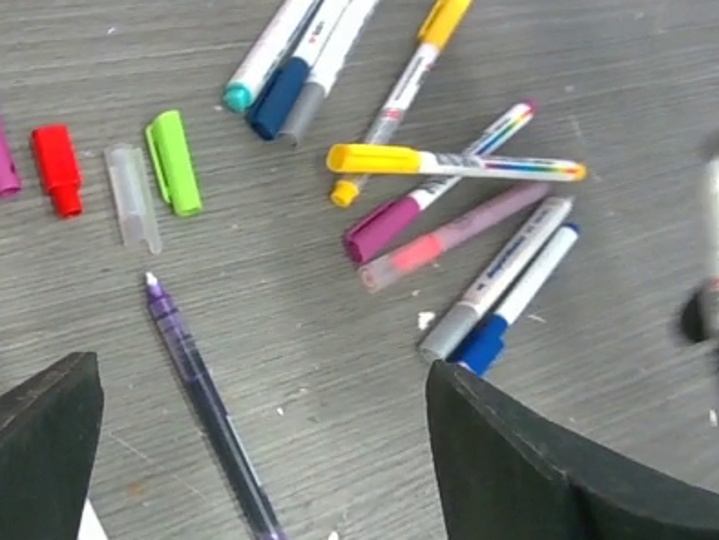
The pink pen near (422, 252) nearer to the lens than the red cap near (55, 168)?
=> No
